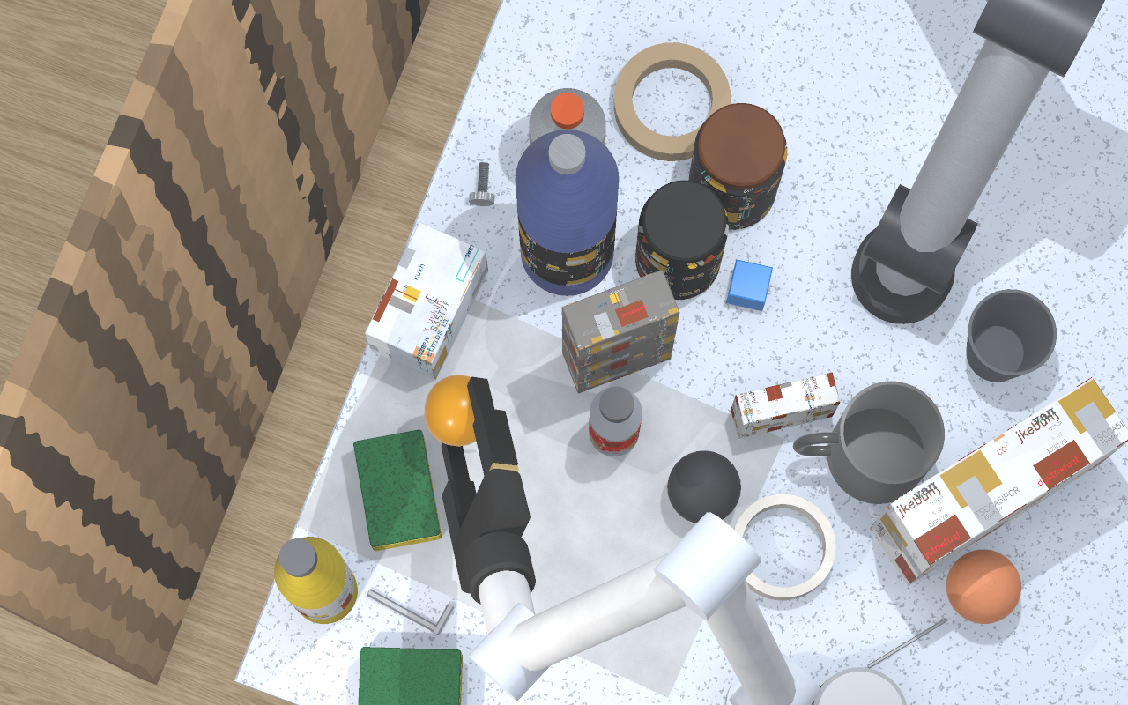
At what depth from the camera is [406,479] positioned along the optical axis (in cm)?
220.0

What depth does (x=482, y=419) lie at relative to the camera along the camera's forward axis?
6.789ft

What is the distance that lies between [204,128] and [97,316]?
0.239 m

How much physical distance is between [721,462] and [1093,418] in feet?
1.079

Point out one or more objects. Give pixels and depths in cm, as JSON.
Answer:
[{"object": "ball", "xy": [983, 586], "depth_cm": 214.5}, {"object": "hex key", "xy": [411, 614], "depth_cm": 220.0}]

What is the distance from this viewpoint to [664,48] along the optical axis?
90.51 inches

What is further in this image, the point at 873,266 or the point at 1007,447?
the point at 873,266

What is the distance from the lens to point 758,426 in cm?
219.7

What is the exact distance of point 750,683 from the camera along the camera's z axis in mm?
1969

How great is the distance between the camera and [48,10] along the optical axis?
3.200 meters

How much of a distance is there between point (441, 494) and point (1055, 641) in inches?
22.54

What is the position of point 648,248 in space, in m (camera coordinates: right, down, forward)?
(0.075, -0.093, 2.156)

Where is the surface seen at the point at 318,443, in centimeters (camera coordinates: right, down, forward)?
(-31.1, 11.5, 307.3)

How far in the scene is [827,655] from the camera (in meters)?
2.198

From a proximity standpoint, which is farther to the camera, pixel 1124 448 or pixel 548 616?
pixel 1124 448

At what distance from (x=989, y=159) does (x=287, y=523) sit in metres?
1.330

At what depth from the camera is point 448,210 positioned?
229.0 cm

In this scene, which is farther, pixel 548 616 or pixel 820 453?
pixel 820 453
